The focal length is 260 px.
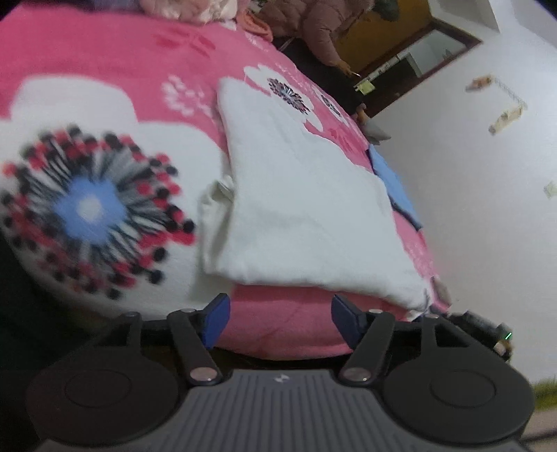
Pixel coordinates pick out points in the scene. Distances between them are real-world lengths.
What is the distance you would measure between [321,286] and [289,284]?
0.041 m

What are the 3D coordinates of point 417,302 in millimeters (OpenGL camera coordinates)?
(242, -113, -404)

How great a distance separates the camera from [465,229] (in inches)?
52.02

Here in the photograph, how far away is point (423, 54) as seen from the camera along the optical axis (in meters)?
2.204

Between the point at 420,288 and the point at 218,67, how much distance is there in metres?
0.532

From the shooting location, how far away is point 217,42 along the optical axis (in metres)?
0.436

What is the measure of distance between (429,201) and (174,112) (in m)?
1.753

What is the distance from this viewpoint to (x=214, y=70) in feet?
1.112

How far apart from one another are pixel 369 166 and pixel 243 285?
767 mm

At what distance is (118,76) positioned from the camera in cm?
17.0

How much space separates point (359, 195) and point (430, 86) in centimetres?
215.0

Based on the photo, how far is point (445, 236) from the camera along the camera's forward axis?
141.8 centimetres

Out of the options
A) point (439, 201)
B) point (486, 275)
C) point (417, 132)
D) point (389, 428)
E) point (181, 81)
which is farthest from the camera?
point (417, 132)

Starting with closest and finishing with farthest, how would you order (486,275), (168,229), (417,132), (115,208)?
1. (115,208)
2. (168,229)
3. (486,275)
4. (417,132)

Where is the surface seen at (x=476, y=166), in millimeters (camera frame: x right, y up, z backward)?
(1321, 487, -1330)

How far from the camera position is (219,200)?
7.48 inches

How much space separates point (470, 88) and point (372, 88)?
1.647 meters

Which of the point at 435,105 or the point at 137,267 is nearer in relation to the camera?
the point at 137,267

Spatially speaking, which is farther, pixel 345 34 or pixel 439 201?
pixel 439 201

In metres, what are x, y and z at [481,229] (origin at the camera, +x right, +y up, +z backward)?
(1.235, 0.056, -1.244)

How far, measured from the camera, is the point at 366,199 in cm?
42.9

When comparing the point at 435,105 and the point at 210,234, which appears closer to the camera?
the point at 210,234

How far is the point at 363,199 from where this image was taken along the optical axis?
0.424 m
